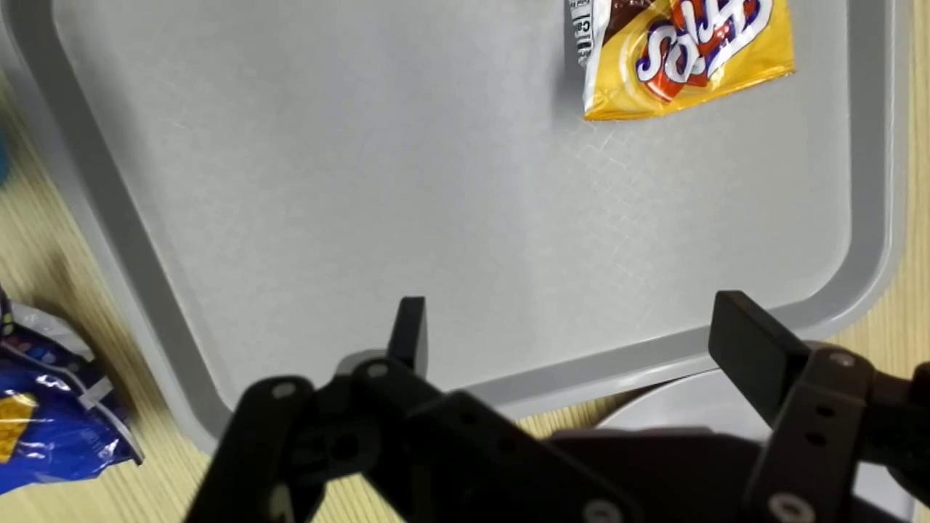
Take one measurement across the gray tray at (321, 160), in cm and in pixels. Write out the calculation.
True span ≈ 42.6 cm
Edge pixels: (80, 224), (903, 224)
Apparent span = 903 - 80 = 823 px
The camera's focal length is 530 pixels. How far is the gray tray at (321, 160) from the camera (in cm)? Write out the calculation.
Depth = focal length · true span / apparent span = 530 · 42.6 / 823 = 27.4 cm
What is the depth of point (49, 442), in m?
0.258
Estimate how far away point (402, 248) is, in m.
0.288
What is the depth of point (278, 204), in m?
0.276
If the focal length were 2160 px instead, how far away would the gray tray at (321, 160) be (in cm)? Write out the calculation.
Depth = focal length · true span / apparent span = 2160 · 42.6 / 823 = 111.8 cm
